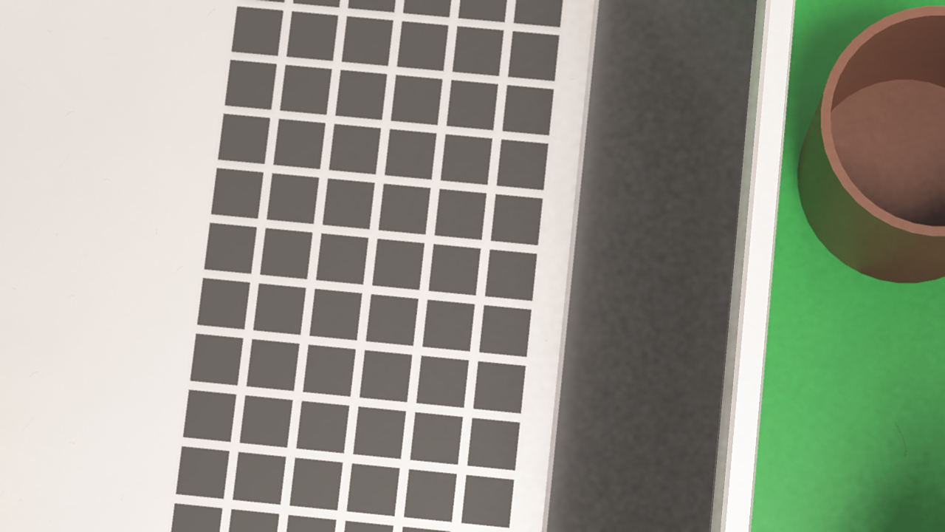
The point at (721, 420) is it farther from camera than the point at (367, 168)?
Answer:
nope
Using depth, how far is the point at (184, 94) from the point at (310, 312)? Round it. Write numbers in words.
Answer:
nine centimetres
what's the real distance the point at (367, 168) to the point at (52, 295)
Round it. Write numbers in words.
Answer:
eleven centimetres
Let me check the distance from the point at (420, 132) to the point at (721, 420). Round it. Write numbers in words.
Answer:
twenty-three centimetres
